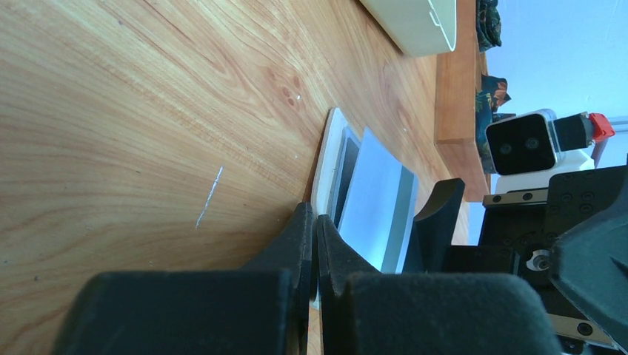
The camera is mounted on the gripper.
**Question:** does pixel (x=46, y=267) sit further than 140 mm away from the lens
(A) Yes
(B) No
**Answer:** B

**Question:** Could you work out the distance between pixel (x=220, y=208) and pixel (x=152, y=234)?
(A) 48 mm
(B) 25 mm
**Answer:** B

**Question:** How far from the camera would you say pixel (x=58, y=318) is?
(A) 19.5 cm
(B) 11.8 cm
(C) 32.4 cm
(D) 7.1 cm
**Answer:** D

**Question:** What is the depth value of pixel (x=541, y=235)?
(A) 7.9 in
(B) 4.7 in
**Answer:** A

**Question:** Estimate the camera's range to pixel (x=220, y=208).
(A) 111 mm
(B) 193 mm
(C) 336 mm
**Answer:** A

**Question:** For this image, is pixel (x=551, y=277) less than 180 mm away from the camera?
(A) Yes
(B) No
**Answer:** A

